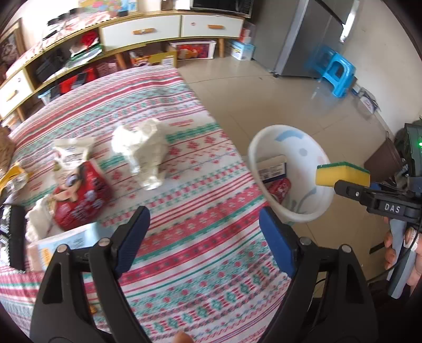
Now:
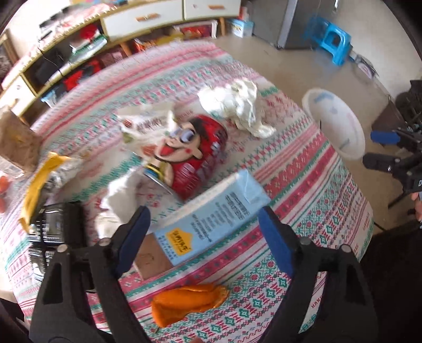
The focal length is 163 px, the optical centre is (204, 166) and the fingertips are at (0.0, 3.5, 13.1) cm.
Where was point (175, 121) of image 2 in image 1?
[87, 160]
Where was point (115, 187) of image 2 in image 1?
[36, 205]
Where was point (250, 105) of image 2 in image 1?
[132, 155]
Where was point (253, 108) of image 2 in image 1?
[135, 159]
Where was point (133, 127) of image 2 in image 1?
[61, 159]
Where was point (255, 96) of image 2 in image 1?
[143, 144]
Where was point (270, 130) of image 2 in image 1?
[156, 182]
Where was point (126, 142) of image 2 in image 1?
[55, 170]
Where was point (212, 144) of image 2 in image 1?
[87, 192]
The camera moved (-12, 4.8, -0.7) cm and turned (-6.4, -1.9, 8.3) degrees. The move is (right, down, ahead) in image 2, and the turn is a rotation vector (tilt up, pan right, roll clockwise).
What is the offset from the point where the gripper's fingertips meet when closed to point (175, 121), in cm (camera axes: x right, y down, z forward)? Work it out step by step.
In image 1: (87, 160)
Lens distortion: too large to triangulate
Depth: about 19.0 cm
Right of the camera: about -3.4 cm
Down from the camera: about -5.4 cm
Offset = (right, down, depth) - fingertips = (-3.4, -5.4, 19.0) - (0.0, 3.5, 13.1) = (-3.4, -8.9, 5.9) cm
Would the fingertips close on that exact spot? no
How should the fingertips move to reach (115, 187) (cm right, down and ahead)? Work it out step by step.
In image 1: (36, 205)
Lens distortion: too large to triangulate
Depth: about 13.9 cm
Right of the camera: about -8.5 cm
Down from the camera: about 2.0 cm
Offset = (right, down, depth) - fingertips = (-8.5, 2.0, 13.9) - (0.0, 3.5, 13.1) = (-8.5, -1.5, 0.8) cm
Would the fingertips close on that exact spot? no
